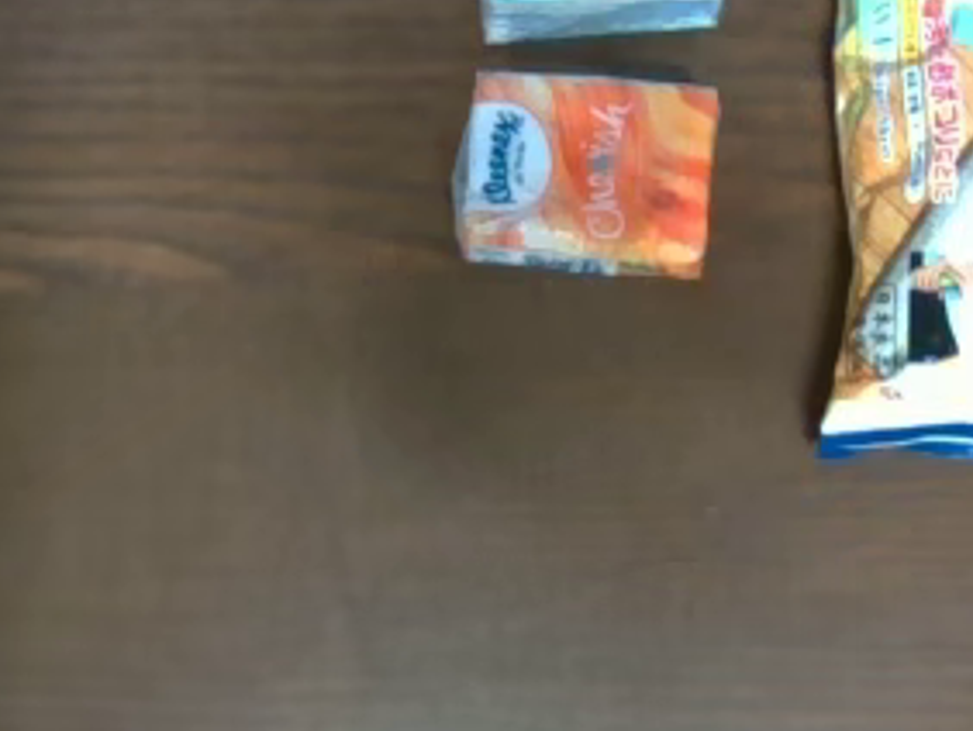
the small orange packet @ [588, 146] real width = 7 centimeters
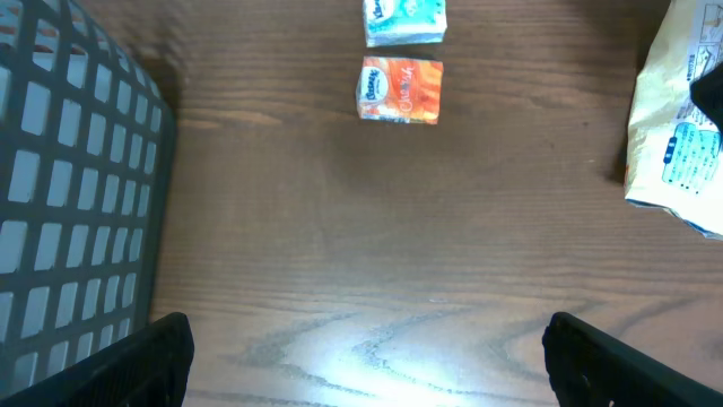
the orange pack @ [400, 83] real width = 7 centimeters
